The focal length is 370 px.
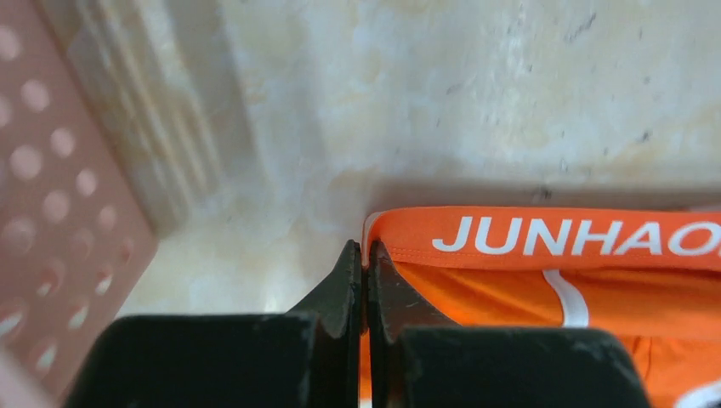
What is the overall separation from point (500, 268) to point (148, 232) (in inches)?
5.94

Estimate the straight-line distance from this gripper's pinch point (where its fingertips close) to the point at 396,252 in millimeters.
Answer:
14

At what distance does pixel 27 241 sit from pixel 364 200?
10.8 cm

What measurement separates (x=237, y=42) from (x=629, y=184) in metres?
0.165

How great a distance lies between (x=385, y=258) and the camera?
122 millimetres

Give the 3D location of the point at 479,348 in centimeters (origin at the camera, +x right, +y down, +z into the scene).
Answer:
(1.0, 1.3, 3.2)

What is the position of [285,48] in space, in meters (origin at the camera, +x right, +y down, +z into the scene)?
(-0.028, -0.053, 0.125)

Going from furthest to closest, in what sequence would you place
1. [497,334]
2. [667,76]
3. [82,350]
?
[667,76] > [82,350] > [497,334]

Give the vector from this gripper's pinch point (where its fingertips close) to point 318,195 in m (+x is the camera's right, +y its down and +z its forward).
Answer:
(-0.020, -0.023, 0.005)

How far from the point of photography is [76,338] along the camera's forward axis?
0.107 metres

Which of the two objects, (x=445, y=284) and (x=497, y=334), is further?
(x=445, y=284)

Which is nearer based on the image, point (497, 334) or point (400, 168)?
point (497, 334)

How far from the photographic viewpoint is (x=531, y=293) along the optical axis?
0.507 feet

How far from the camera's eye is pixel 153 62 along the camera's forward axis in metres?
0.126

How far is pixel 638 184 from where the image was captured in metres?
0.154

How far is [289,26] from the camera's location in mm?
122

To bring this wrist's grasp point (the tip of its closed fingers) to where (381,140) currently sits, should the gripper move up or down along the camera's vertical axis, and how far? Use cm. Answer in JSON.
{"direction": "up", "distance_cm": 4.4}

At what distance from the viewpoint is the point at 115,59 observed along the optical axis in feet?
0.412

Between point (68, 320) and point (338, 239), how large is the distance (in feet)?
0.320

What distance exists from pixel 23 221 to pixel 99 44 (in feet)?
0.211

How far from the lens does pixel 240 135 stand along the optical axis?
0.141 m

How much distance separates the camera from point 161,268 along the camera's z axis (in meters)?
0.173

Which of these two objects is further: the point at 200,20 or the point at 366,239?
the point at 366,239

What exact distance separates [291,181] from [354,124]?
3.5cm

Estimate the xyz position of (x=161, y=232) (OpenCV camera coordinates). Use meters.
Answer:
(-0.091, 0.013, 0.163)

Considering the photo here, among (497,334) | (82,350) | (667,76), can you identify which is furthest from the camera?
(667,76)

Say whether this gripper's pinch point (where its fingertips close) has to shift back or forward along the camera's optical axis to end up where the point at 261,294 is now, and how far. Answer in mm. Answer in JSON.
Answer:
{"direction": "forward", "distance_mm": 33}
